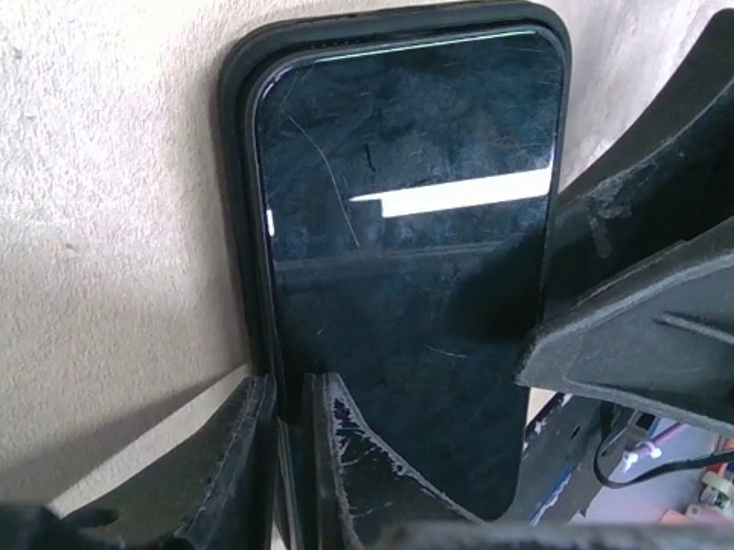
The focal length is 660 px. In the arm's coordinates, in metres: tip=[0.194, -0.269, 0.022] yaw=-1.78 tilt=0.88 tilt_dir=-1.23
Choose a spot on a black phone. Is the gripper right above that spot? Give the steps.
Black phone: at (392, 107)
Spot straight below the gripper: (285, 383)
Error right in the image ≈ 0.026 m
Error up in the image ≈ 0.060 m
Image right, in the arm's axes = (cos(yaw), sin(yaw)) = (cos(-1.78), sin(-1.78)) = (-0.208, -0.978)
Image up, in the arm's axes = (-sin(yaw), cos(yaw)) = (0.978, -0.208)
Move = error right × image right + error up × image up = 0.026 × (-0.208, -0.978) + 0.060 × (0.978, -0.208) = (0.053, -0.038) m
Goal = tip + move = (0.194, -0.269) + (0.053, -0.038) = (0.247, -0.307) m
Distance to move = √(0.053² + (-0.038)²) = 0.065 m
Lined up (within 0.02 m)? 0.065 ≥ 0.02, so no
